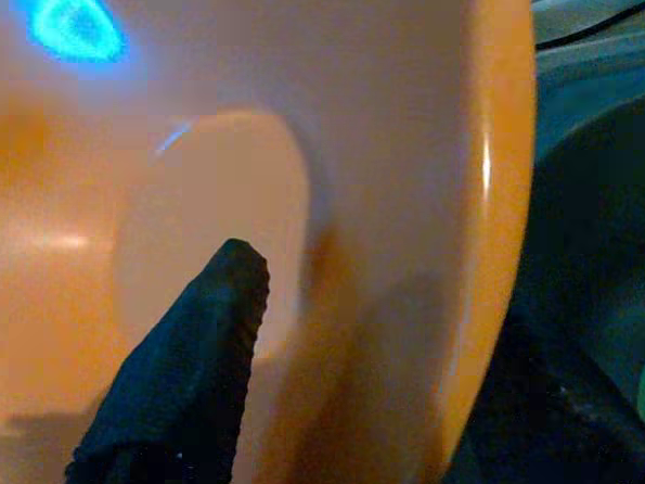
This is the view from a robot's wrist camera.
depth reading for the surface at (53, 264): 17 cm
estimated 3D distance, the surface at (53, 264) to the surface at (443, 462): 17 cm
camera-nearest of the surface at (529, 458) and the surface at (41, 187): the surface at (529, 458)
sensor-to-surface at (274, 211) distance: 13 cm
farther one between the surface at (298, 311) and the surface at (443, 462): the surface at (298, 311)
